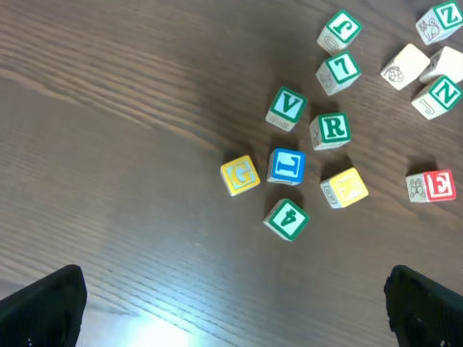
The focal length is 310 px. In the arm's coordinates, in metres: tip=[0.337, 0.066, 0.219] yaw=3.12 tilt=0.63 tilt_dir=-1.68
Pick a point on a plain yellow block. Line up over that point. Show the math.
Plain yellow block: pixel (237, 172)
Spot straight below the gripper: (216, 245)
Offset right in the image ≈ 0.018 m
Offset up in the image ≈ 0.071 m
Image right, in the arm's axes = (cos(yaw), sin(yaw)) = (cos(3.12), sin(3.12)) = (-1.000, 0.022)
Image up, in the arm's axes = (-sin(yaw), cos(yaw)) = (-0.022, -1.000)
Move = offset right · image right + offset up · image up = 0.018 · (-1.000, 0.022) + 0.071 · (-0.022, -1.000) = (-0.020, -0.071) m
Goal = tip + move = (0.337, 0.066) + (-0.020, -0.071) = (0.317, -0.005) m
Length of the move = √((-0.020)² + (-0.071)²) = 0.074 m
Lined up to begin with (within 0.02 m)? 0.074 ≥ 0.02, so no
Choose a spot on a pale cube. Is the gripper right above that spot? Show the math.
Pale cube: pixel (400, 72)
Spot straight below the gripper: (216, 245)
Offset right in the image ≈ 0.193 m
Offset up in the image ≈ 0.183 m
Image right, in the arm's axes = (cos(yaw), sin(yaw)) = (cos(3.12), sin(3.12)) = (-1.000, 0.022)
Image up, in the arm's axes = (-sin(yaw), cos(yaw)) = (-0.022, -1.000)
Move = offset right · image right + offset up · image up = 0.193 · (-1.000, 0.022) + 0.183 · (-0.022, -1.000) = (-0.197, -0.179) m
Goal = tip + move = (0.337, 0.066) + (-0.197, -0.179) = (0.140, -0.113) m
Length of the move = √((-0.197)² + (-0.179)²) = 0.266 m
Lined up (within 0.02 m)? 0.266 ≥ 0.02, so no
